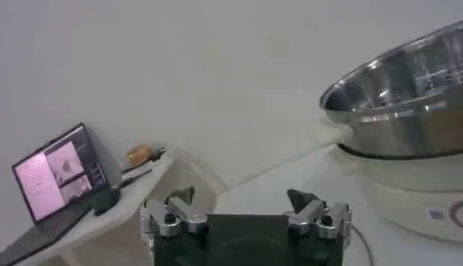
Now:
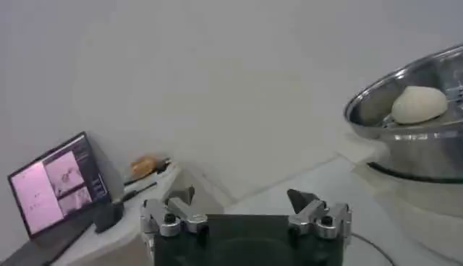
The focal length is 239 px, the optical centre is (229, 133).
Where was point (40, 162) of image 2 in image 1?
[42, 153]
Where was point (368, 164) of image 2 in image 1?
[338, 145]
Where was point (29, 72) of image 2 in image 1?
[28, 66]
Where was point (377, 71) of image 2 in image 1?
[361, 62]
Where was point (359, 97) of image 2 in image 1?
[336, 86]
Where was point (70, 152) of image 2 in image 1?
[70, 142]
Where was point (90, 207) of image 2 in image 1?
[90, 193]
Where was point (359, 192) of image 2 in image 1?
[340, 176]
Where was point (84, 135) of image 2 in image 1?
[82, 126]
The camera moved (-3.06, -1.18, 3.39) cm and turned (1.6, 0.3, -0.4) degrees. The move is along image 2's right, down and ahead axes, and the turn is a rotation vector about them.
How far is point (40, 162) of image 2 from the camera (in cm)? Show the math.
Same point in image 1: (42, 153)
Lens distortion: small
Corrected for the turn = (42, 153) rotated by (-1.6, -0.3, 0.4) degrees = (39, 159)
Parallax in y = 159 - 162 = -3 px, too small to triangulate
Depth by eye ≈ 80.6 cm
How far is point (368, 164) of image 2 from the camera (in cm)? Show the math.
Same point in image 1: (338, 145)
Lens distortion: small
Corrected for the turn = (338, 145) rotated by (-1.6, -0.3, 0.4) degrees = (337, 152)
Parallax in x = 337 - 368 = -31 px
Pixels from centre = 337 - 229 = 108 px
Depth = (focal length · move right - pixels from centre · move ahead) / parallax = (239 · (-3.06) - 108 · 3.39) / (-31) = (-731.34 - 366.12) / (-31) = -1097.46 / (-31) = 35.4 cm
